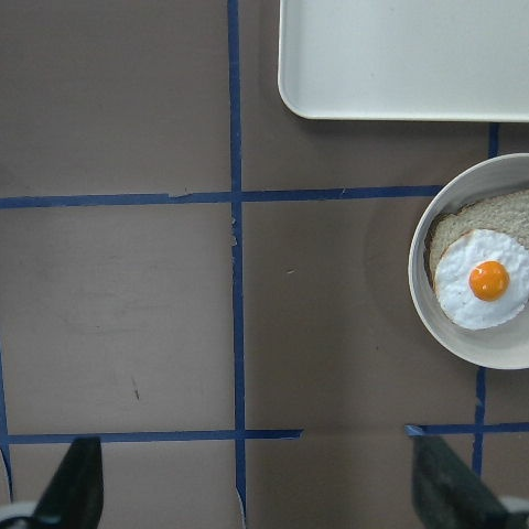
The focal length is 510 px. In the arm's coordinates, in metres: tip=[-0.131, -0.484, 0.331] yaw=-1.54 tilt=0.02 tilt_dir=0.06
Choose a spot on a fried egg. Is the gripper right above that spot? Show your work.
Fried egg: at (486, 270)
Where the gripper would land: (229, 293)
Error right in the image ≈ 0.230 m
Error up in the image ≈ 0.021 m
Image right, in the arm's axes = (cos(yaw), sin(yaw)) = (cos(-1.54), sin(-1.54)) = (0.031, -1.000)
Image up, in the arm's axes = (-sin(yaw), cos(yaw)) = (1.000, 0.031)
Move = error right × image right + error up × image up = 0.230 × (0.031, -1.000) + 0.021 × (1.000, 0.031) = (0.028, -0.229) m
Goal = tip + move = (-0.131, -0.484) + (0.028, -0.229) = (-0.103, -0.713) m
Distance to move = √(0.028² + (-0.229)²) = 0.231 m
Lined up (within 0.02 m)? 0.231 ≥ 0.02, so no
